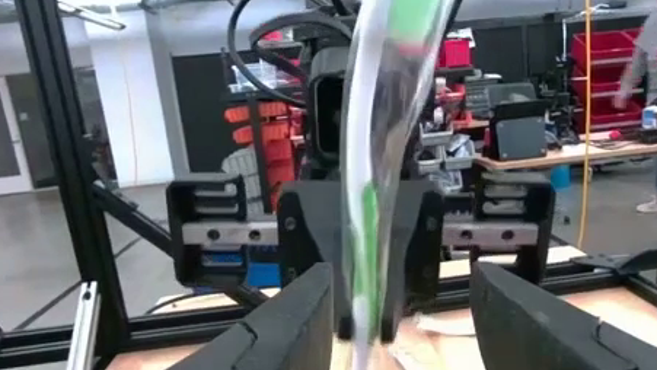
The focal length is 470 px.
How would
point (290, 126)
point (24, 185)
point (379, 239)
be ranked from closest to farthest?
1. point (379, 239)
2. point (290, 126)
3. point (24, 185)

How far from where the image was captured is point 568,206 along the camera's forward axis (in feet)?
11.960

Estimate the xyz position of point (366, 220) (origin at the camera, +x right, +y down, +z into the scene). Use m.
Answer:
(0.010, 0.010, 0.125)

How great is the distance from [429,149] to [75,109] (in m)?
1.796

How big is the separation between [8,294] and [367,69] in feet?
12.380

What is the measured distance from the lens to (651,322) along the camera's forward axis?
0.542 m

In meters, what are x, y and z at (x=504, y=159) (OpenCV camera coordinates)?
(0.817, -0.117, 2.140)

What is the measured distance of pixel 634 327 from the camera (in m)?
0.537

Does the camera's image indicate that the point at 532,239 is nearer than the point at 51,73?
Yes

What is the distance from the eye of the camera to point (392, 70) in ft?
0.343

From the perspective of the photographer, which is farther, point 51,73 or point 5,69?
point 5,69

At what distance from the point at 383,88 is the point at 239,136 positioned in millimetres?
2643

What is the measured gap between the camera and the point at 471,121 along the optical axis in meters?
2.233

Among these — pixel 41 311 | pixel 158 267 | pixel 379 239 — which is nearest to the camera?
pixel 379 239

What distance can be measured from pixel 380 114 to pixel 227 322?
23.48 inches

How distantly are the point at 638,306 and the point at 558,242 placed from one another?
8.820 feet

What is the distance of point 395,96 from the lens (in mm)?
108

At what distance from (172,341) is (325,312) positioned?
0.621m

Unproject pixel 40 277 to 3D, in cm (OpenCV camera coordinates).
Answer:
(-202.6, 65.4, 338.7)

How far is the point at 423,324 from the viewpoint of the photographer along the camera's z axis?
1.989ft

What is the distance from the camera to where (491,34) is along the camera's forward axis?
4.808 metres

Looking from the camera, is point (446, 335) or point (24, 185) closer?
point (446, 335)

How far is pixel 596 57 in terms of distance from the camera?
14.858ft
